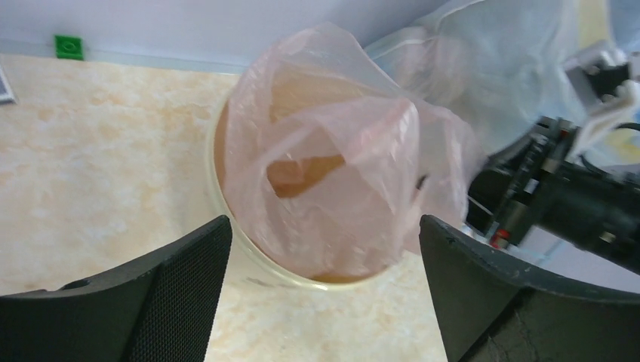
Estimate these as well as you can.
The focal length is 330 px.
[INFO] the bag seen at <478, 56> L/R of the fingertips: Right
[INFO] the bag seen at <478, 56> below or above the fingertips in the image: Above
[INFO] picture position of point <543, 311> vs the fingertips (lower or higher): Lower
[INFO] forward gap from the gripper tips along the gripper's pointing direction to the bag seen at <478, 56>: 32.1 cm
